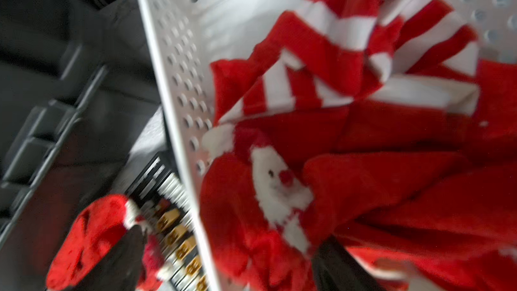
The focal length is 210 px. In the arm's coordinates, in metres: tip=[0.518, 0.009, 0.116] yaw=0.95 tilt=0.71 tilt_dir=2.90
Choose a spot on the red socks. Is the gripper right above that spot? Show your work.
Red socks: at (395, 193)
Spot straight below the gripper: (236, 230)
Error right in the picture ≈ 0.069 m
Error up in the picture ≈ 0.021 m
Picture right, in the arm's axes = (cos(yaw), sin(yaw)) = (cos(0.95), sin(0.95)) = (0.582, 0.813)
Picture up, in the arm's axes = (-sin(yaw), cos(yaw)) = (-0.813, 0.582)
Move = error right × picture right + error up × picture up = 0.069 × (0.582, 0.813) + 0.021 × (-0.813, 0.582) = (0.023, 0.068) m
Goal = tip + move = (0.518, 0.009) + (0.023, 0.068) = (0.541, 0.077) m
Length of the move = √(0.023² + 0.068²) = 0.072 m
Lined up (within 0.02 m)? 0.072 ≥ 0.02, so no
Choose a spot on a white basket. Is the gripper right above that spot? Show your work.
White basket: at (169, 43)
Spot straight below the gripper: (236, 230)
Error right in the picture ≈ -0.057 m
Error up in the picture ≈ 0.111 m
Picture right, in the arm's axes = (cos(yaw), sin(yaw)) = (cos(0.95), sin(0.95)) = (0.582, 0.813)
Picture up, in the arm's axes = (-sin(yaw), cos(yaw)) = (-0.813, 0.582)
Move = error right × picture right + error up × picture up = -0.057 × (0.582, 0.813) + 0.111 × (-0.813, 0.582) = (-0.123, 0.018) m
Goal = tip + move = (0.518, 0.009) + (-0.123, 0.018) = (0.395, 0.027) m
Length of the move = √((-0.123)² + 0.018²) = 0.124 m
Lined up (within 0.02 m)? 0.124 ≥ 0.02, so no
